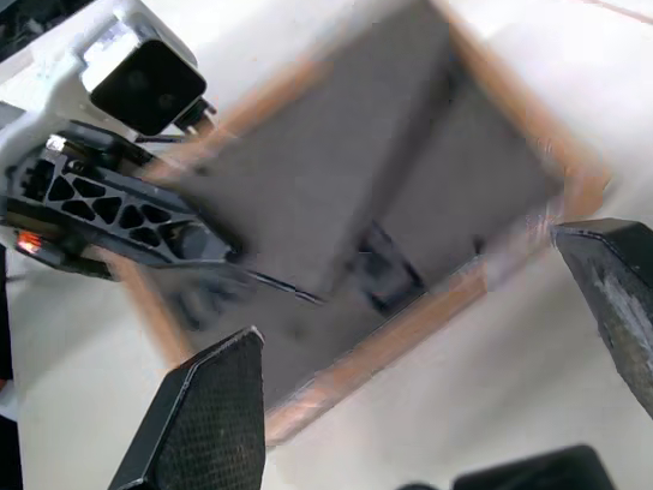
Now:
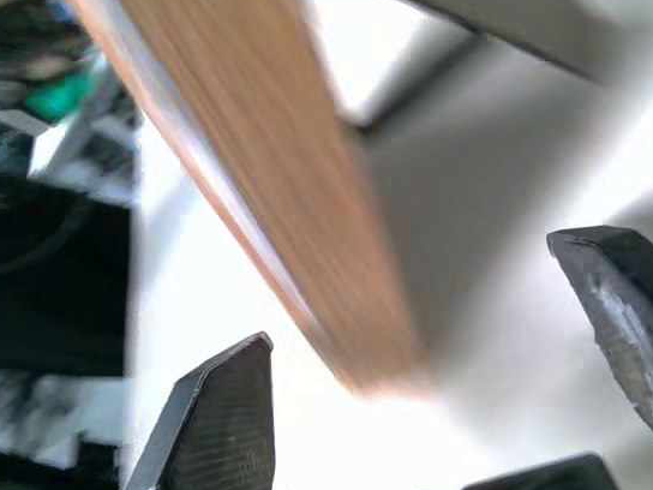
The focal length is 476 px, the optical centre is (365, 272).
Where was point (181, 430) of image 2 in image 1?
on the gripper
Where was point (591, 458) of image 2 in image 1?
on the gripper
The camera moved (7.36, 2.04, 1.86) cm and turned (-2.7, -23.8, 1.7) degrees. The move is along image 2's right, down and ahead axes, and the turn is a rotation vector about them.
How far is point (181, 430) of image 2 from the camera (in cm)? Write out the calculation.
Same point in image 1: it moves with the camera, so can't triangulate
Depth by eye ≈ 7.1 cm
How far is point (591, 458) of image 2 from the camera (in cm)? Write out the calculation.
Same point in image 1: it moves with the camera, so can't triangulate
Depth by eye ≈ 5.0 cm
